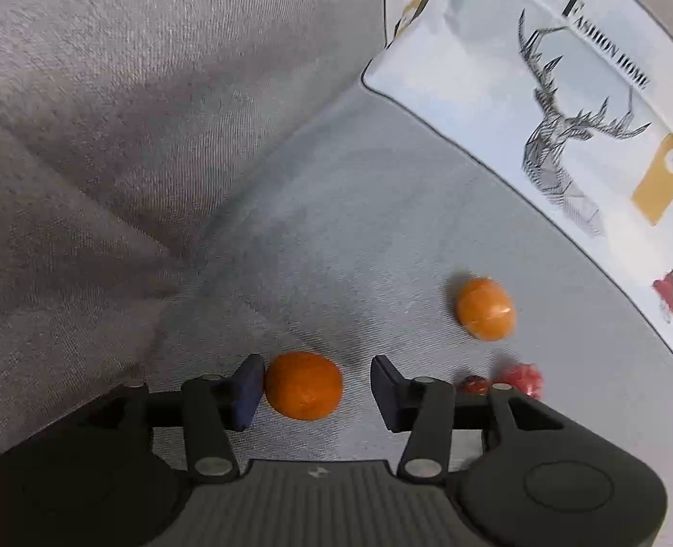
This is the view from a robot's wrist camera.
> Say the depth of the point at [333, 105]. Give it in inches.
10.0
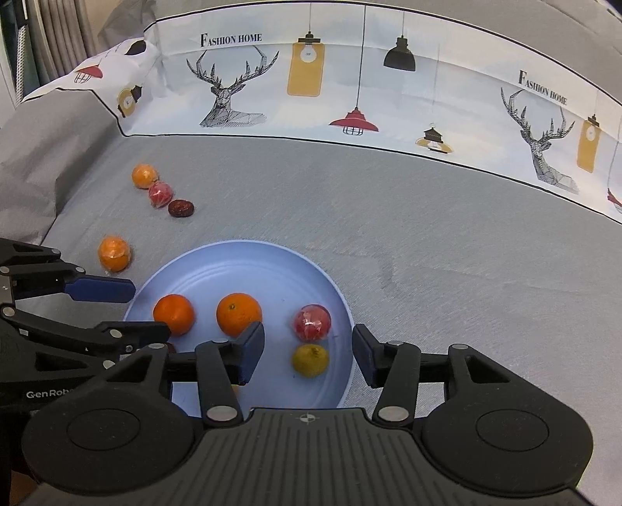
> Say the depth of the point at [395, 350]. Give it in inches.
3.7
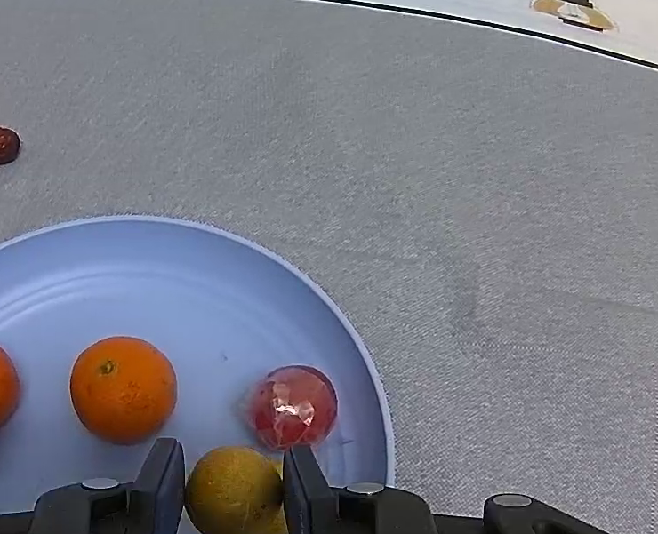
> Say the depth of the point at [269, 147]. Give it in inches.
13.0
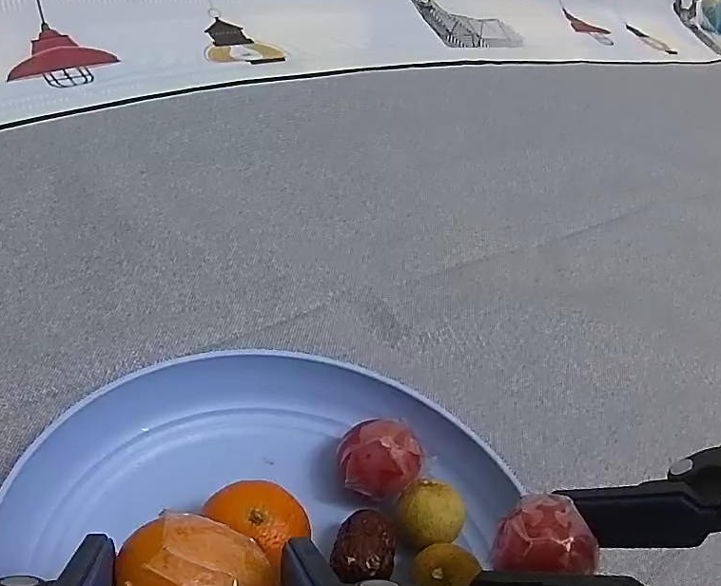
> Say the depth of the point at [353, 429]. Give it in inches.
10.4
